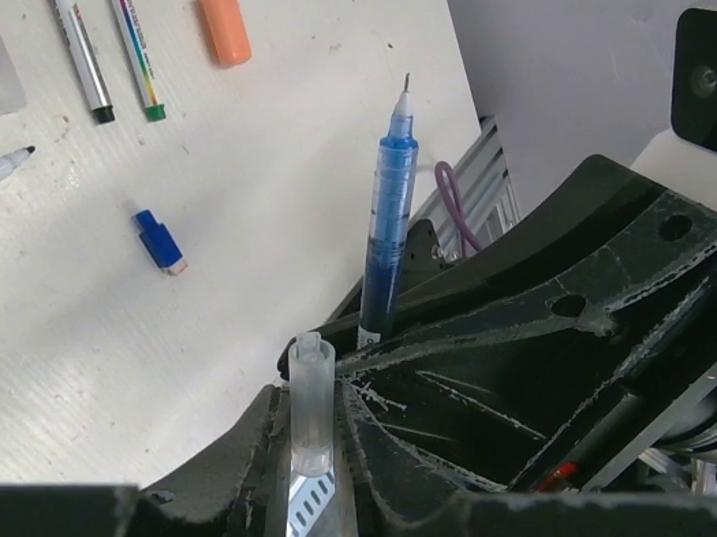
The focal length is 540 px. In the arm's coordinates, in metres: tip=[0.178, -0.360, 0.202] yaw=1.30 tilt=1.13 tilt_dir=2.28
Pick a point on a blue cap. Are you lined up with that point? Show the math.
Blue cap: pixel (157, 241)
Spot straight below the gripper: (42, 358)
Gap right in the picture ≈ 0.059 m
Gap up in the picture ≈ 0.064 m
Picture right, in the arm's axes = (cos(yaw), sin(yaw)) = (cos(1.30), sin(1.30)) = (0.267, 0.964)
Picture up, in the arm's axes = (-sin(yaw), cos(yaw)) = (-0.964, 0.267)
Move = gap right * picture right + gap up * picture up = 0.059 * (0.267, 0.964) + 0.064 * (-0.964, 0.267) = (-0.046, 0.074) m
New position = tip + move = (0.178, -0.360) + (-0.046, 0.074) = (0.132, -0.286) m
Distance to move = sqrt((-0.046)^2 + 0.074^2) = 0.087 m
Lined up (within 0.02 m)? 0.087 >= 0.02, so no
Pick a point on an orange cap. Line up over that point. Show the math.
Orange cap: pixel (236, 36)
Spot straight below the gripper: (42, 358)
Gap right in the picture ≈ 0.106 m
Gap up in the picture ≈ 0.193 m
Picture right, in the arm's axes = (cos(yaw), sin(yaw)) = (cos(1.30), sin(1.30)) = (0.267, 0.964)
Picture up, in the arm's axes = (-sin(yaw), cos(yaw)) = (-0.964, 0.267)
Move = gap right * picture right + gap up * picture up = 0.106 * (0.267, 0.964) + 0.193 * (-0.964, 0.267) = (-0.158, 0.154) m
New position = tip + move = (0.178, -0.360) + (-0.158, 0.154) = (0.020, -0.206) m
Distance to move = sqrt((-0.158)^2 + 0.154^2) = 0.221 m
Lined up already (within 0.02 m)? 0.221 >= 0.02, so no
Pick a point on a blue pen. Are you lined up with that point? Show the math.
Blue pen: pixel (398, 149)
Spot straight below the gripper: (42, 358)
Gap right in the picture ≈ -0.005 m (measured in the arm's xy plane; from this camera angle, the point appears right of the landing spot)
Gap up in the picture ≈ 0.060 m
Picture right, in the arm's axes = (cos(yaw), sin(yaw)) = (cos(1.30), sin(1.30)) = (0.267, 0.964)
Picture up, in the arm's axes = (-sin(yaw), cos(yaw)) = (-0.964, 0.267)
Move = gap right * picture right + gap up * picture up = -0.005 * (0.267, 0.964) + 0.060 * (-0.964, 0.267) = (-0.059, 0.011) m
New position = tip + move = (0.178, -0.360) + (-0.059, 0.011) = (0.119, -0.349) m
Distance to move = sqrt((-0.059)^2 + 0.011^2) = 0.060 m
Lined up (within 0.02 m)? 0.060 >= 0.02, so no
